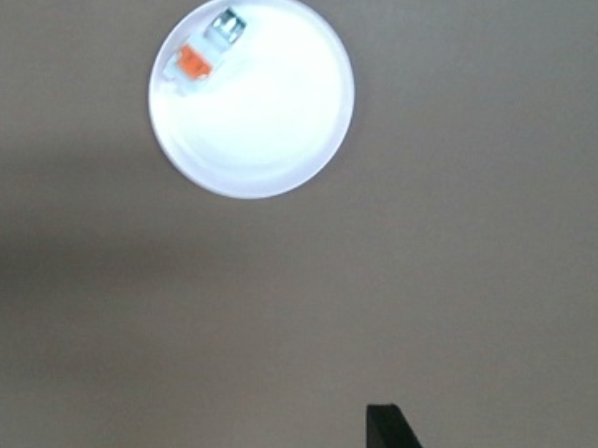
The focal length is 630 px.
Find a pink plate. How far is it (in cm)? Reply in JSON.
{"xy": [270, 125], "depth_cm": 58.4}
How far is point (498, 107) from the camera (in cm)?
57.7
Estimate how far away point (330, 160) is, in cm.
59.2
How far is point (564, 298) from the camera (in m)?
0.61
